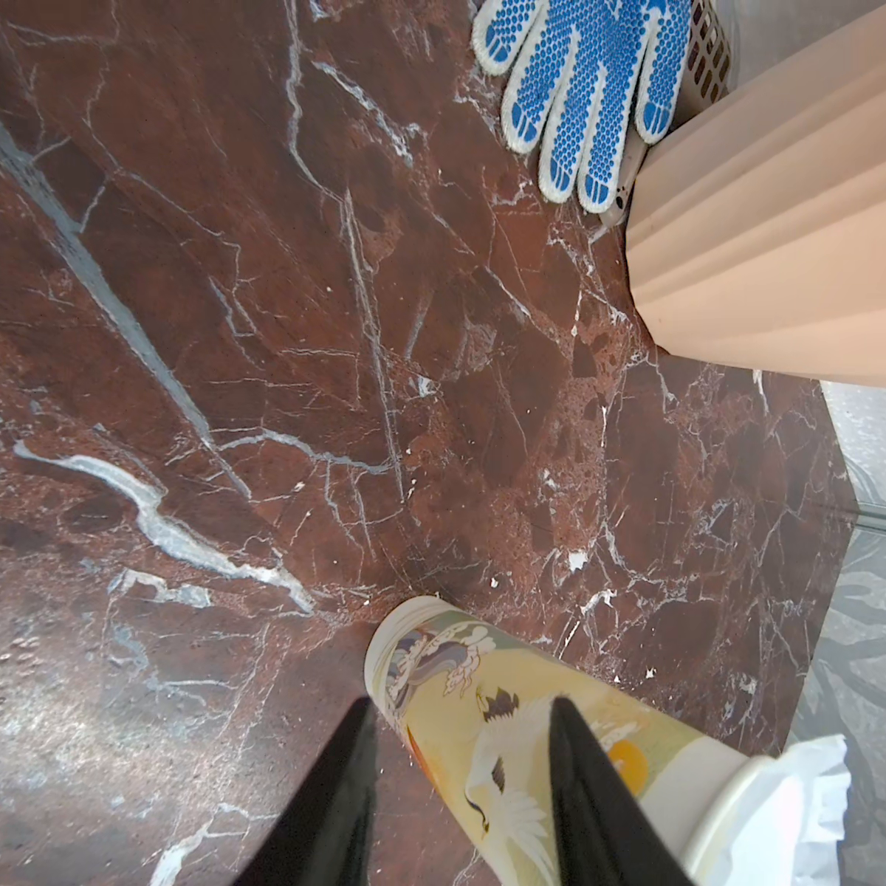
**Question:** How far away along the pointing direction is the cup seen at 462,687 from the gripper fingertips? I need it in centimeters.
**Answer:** approximately 7.3cm

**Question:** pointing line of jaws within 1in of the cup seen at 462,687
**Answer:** no

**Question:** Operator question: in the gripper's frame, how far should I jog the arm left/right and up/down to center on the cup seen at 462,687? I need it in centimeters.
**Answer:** 0.1cm to the right, then 8.3cm down

